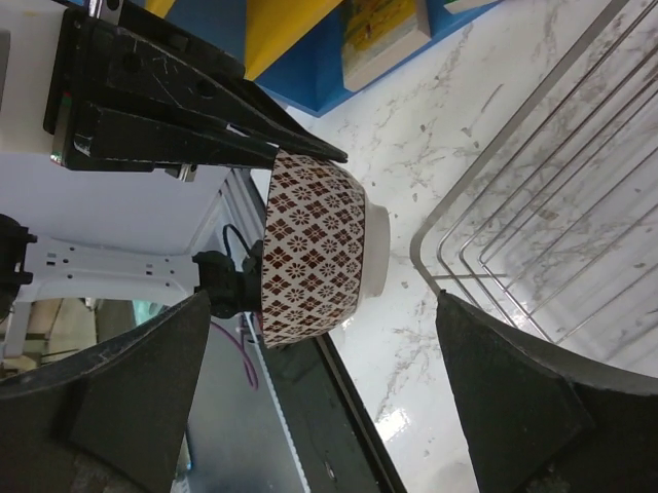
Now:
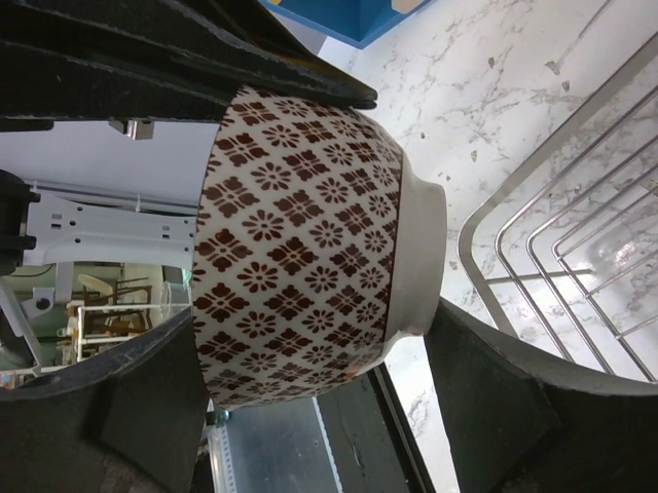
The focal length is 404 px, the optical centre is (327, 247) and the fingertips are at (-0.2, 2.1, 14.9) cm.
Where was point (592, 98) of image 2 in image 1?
[487, 149]
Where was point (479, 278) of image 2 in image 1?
[427, 275]
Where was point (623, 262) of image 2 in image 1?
[526, 265]
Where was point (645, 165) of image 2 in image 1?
[532, 196]
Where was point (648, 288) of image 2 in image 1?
[544, 282]
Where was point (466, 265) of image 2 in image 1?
[417, 265]
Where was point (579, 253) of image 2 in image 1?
[496, 261]
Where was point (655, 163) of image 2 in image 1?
[536, 194]
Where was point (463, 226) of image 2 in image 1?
[411, 240]
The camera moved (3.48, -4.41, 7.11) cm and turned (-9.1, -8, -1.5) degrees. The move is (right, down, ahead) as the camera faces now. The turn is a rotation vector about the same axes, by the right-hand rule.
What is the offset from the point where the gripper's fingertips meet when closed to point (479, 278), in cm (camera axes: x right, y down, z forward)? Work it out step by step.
In image 1: (427, 275)
Lens distortion: small
Without the rotation = (427, 275) rotated by (9.1, 8, 1.5) degrees = (490, 214)
Parallax in y = 214 − 278 = -64 px
Pixels from centre = 214 − 247 = -33 px
Depth = (focal length × move down − pixels from centre × move ahead) / parallax = (404 × (-4.41) − (-33) × 7.11) / (-64) = (-1781.64 − (-234.63)) / (-64) = -1547.01 / (-64) = 24.2 cm
Right of the camera = (x − centre x) × depth / focal length = (479 − 327) × 24.2 / 404 = 9.1 cm
Down from the camera = (y − centre y) × depth / focal length = (278 − 247) × 24.2 / 404 = 1.9 cm
Offset = (right, down, depth) − fingertips = (9.1, 1.9, 24.2) − (-0.2, 2.1, 14.9) = (9.3, -0.2, 9.3) cm
Would closing now pinch that exact spot? no
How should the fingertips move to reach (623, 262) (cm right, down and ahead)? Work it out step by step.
In image 1: (526, 265)
Lens distortion: small
Without the rotation = (526, 265) rotated by (9.1, 8, 1.5) degrees = (603, 206)
Parallax in y = 206 − 262 = -56 px
Pixels from centre = 206 − 247 = -41 px
Depth = (focal length × move down − pixels from centre × move ahead) / parallax = (404 × (-4.41) − (-41) × 7.11) / (-56) = (-1781.64 − (-291.51)) / (-56) = -1490.13 / (-56) = 26.6 cm
Right of the camera ≈ 19.8 cm
Down from the camera ≈ 1.0 cm
Offset = (right, down, depth) − fingertips = (19.8, 1.0, 26.6) − (-0.2, 2.1, 14.9) = (20.0, -1.1, 11.7) cm
Would closing now pinch that exact spot? no
